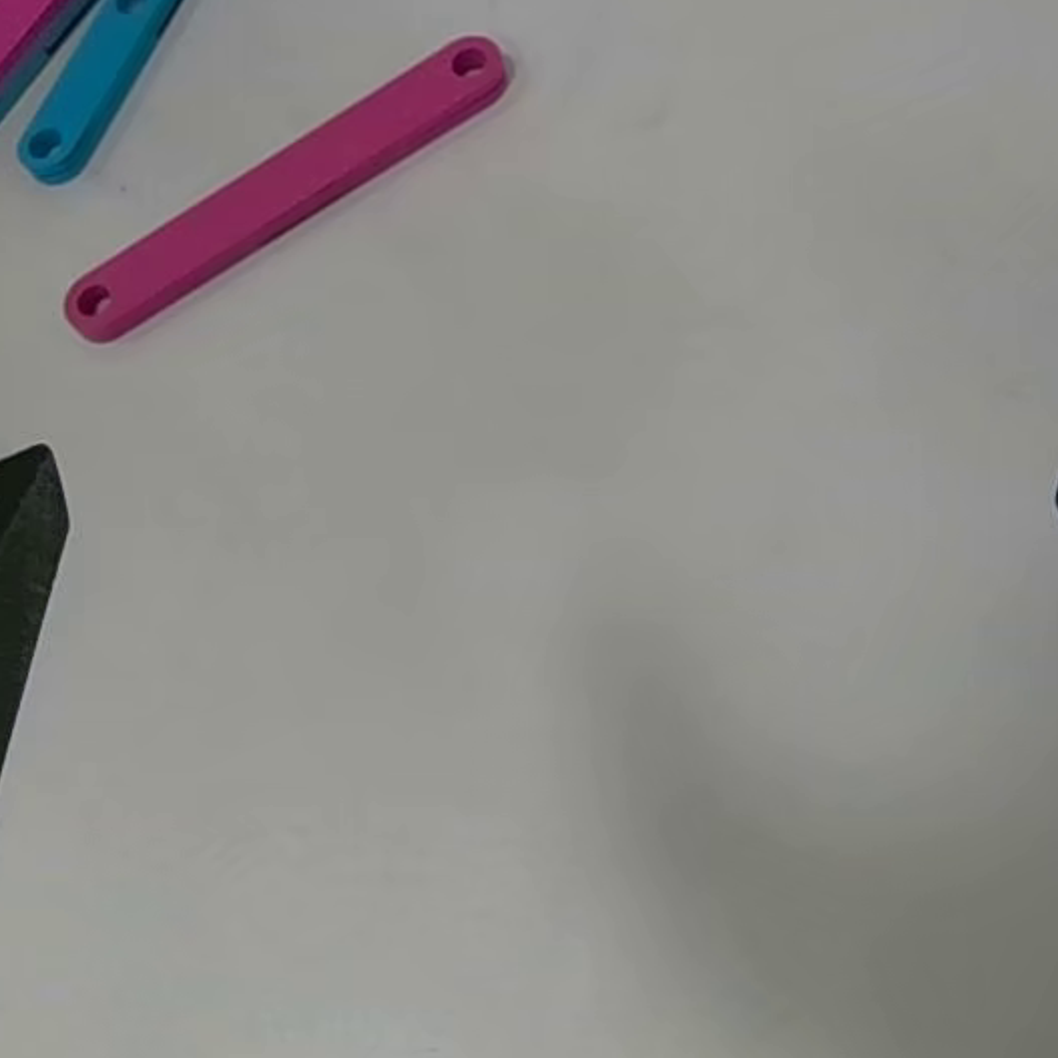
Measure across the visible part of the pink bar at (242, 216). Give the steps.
Physical span ≈ 12.8 cm
Opposite edges: (73, 323), (502, 54)
Span in pixels = sqrt((502 - 73)^2 + (323 - 54)^2) = 506 px
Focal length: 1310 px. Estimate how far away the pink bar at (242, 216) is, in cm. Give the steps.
Depth = focal length * physical span / span in pixels = 1310 * 12.8 / 506 = 33.1 cm
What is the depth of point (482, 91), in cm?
32.5
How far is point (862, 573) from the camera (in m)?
0.267
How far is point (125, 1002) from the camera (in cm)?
26.6
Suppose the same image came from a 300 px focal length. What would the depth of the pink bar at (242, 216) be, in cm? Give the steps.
Depth = focal length * physical span / span in pixels = 300 * 12.8 / 506 = 7.6 cm
